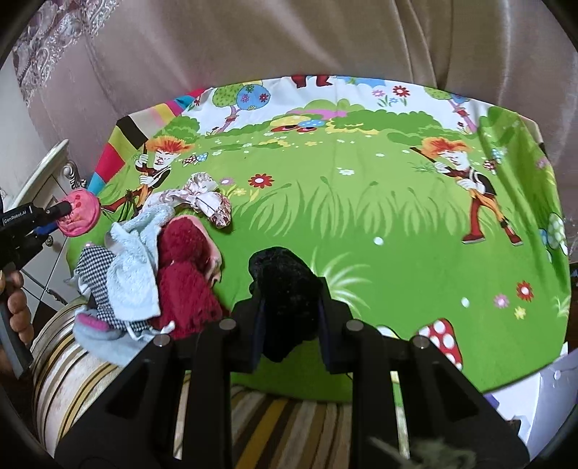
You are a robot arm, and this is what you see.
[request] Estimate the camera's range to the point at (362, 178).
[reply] 29.7 centimetres.
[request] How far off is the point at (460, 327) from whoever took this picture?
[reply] 14.9 centimetres.
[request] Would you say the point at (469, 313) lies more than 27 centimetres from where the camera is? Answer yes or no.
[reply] No.
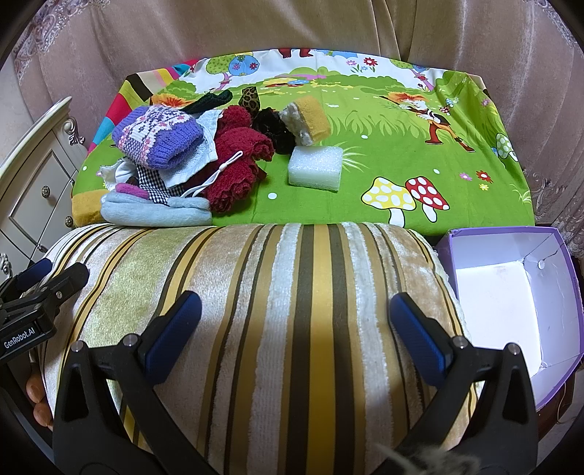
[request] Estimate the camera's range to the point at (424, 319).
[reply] 7.7 centimetres.
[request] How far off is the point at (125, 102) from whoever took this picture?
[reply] 34.5 centimetres.
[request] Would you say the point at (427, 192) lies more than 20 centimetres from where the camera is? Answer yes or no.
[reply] Yes.
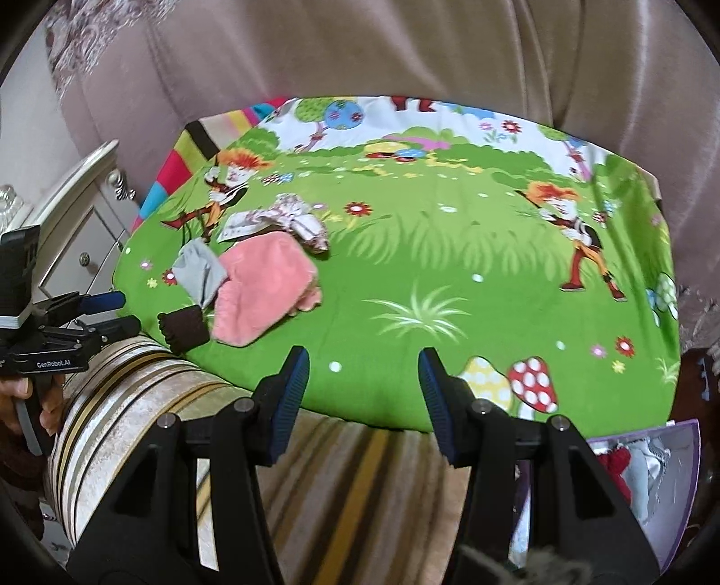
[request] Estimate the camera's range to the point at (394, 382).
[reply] 22.9 centimetres.
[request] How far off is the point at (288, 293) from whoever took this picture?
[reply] 26.1 centimetres.
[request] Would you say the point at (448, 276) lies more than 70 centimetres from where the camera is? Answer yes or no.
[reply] No.
